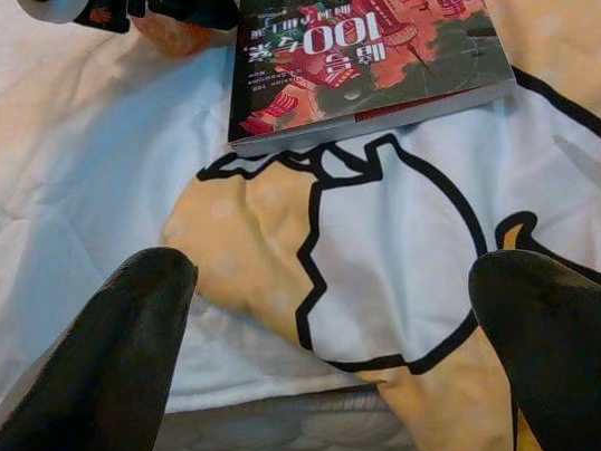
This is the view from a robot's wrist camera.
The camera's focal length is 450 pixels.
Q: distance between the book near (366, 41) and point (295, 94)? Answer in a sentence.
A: As the crow flies, the book near (366, 41) to point (295, 94) is 4.9 centimeters.
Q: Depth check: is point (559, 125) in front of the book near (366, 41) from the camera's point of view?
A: Yes.
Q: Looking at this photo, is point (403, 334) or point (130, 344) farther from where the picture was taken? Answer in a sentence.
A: In terms of distance to the camera, between point (403, 334) and point (130, 344) the larger belongs to point (403, 334).
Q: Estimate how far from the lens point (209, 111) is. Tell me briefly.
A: The camera is separated from point (209, 111) by 27.4 centimeters.
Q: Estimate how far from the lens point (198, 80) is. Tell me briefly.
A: Point (198, 80) lies at roughly 28.8 centimeters from the camera.
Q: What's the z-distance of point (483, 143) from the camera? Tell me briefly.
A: The range from the camera to point (483, 143) is 21.4 centimeters.
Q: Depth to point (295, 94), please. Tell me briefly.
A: Point (295, 94) is at a depth of 24.4 centimeters.
